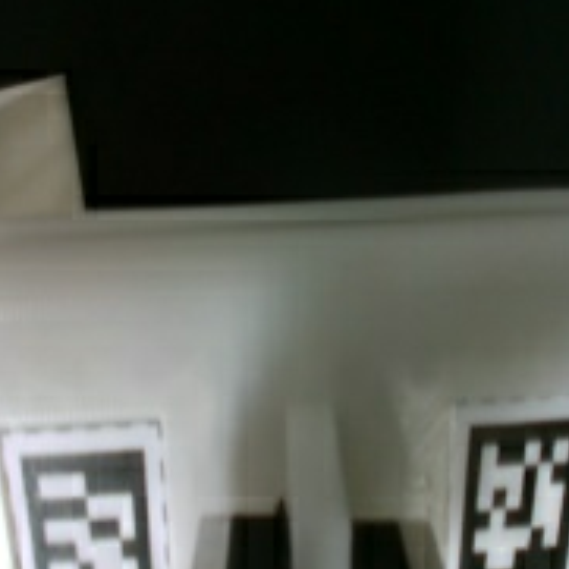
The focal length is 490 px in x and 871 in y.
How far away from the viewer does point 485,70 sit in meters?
0.14

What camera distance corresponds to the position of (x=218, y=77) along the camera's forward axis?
0.14 meters

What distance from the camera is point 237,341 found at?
0.256 feet

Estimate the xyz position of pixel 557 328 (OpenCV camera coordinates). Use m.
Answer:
(0.044, 0.004, 0.080)

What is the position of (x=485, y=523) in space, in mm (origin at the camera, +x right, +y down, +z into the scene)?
(35, 23, 86)

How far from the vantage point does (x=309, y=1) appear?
139 mm

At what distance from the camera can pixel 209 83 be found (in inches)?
5.60

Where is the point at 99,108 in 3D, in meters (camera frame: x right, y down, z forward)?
(-0.053, -0.028, 0.142)

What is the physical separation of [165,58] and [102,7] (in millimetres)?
18

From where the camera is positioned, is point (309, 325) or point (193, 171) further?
point (193, 171)

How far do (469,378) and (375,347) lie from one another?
1.6 centimetres

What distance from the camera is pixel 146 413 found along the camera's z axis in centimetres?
8.0

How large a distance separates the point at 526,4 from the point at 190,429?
118 mm

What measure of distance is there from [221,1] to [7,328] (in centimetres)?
8.2

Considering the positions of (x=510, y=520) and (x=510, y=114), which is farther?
(x=510, y=114)

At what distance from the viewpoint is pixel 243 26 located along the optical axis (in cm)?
14.0

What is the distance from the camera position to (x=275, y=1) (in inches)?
5.46

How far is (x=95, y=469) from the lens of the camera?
0.265 feet
